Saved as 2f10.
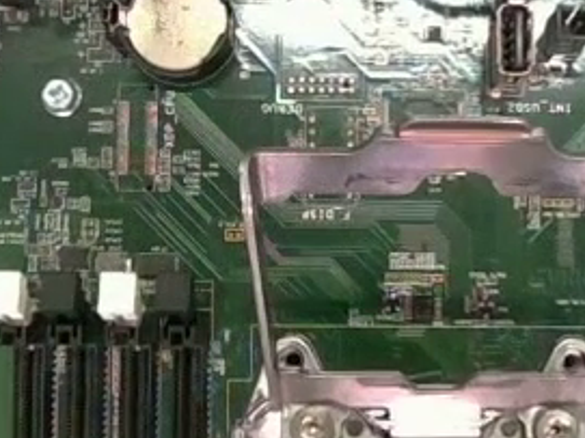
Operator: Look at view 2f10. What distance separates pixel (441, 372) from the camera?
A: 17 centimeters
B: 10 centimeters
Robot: A: 17 centimeters
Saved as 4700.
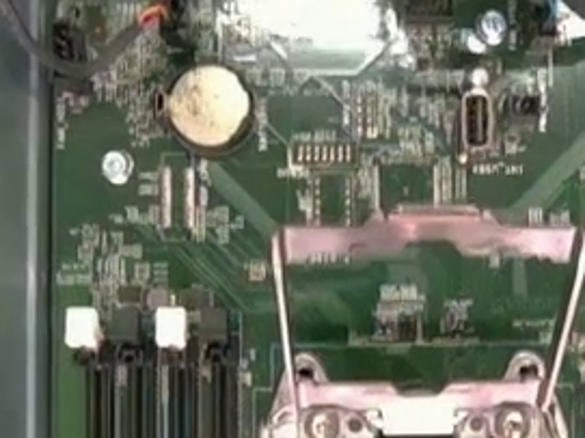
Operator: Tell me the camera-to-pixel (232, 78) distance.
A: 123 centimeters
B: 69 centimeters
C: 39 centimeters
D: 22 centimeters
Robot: D: 22 centimeters
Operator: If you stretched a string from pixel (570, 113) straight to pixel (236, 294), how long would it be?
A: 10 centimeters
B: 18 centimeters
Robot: A: 10 centimeters
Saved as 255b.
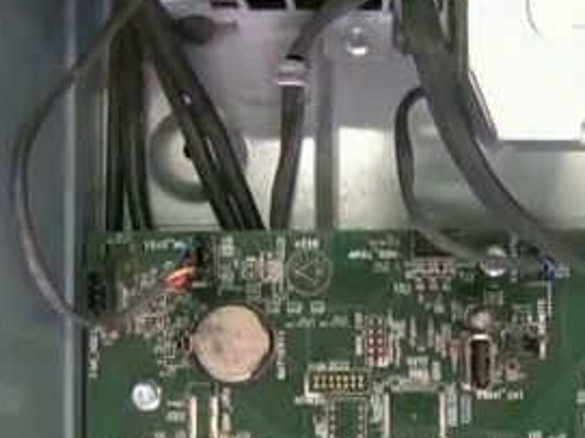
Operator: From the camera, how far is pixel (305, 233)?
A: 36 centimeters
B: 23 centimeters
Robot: B: 23 centimeters
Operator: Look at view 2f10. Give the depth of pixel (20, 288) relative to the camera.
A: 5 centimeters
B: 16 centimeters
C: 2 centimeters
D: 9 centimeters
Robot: B: 16 centimeters
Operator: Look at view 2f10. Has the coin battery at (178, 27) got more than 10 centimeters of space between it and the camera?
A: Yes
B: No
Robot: A: Yes
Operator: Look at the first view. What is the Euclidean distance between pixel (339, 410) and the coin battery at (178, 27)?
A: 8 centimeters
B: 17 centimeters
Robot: A: 8 centimeters
